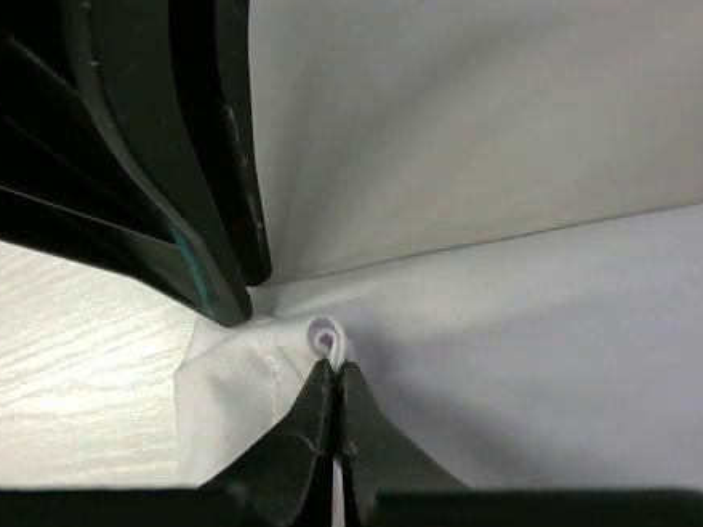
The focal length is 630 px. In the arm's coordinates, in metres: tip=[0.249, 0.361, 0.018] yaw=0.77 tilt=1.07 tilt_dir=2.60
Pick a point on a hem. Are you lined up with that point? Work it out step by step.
Hem: at (329, 340)
Where the gripper would land if lowered vertically: (354, 384)
Offset right in the picture ≈ -0.004 m
Offset up in the picture ≈ 0.011 m
Picture right, in the arm's axes = (cos(yaw), sin(yaw)) = (cos(0.77), sin(0.77)) = (0.718, 0.696)
Picture up, in the arm's axes = (-sin(yaw), cos(yaw)) = (-0.696, 0.718)
Move = offset right · picture right + offset up · picture up = -0.004 · (0.718, 0.696) + 0.011 · (-0.696, 0.718) = (-0.011, 0.005) m
Target = tip + move = (0.249, 0.361) + (-0.011, 0.005) = (0.238, 0.366) m
Distance to move = √((-0.011)² + 0.005²) = 0.012 m
Lined up (within 0.02 m)? 0.012 < 0.02, so yes
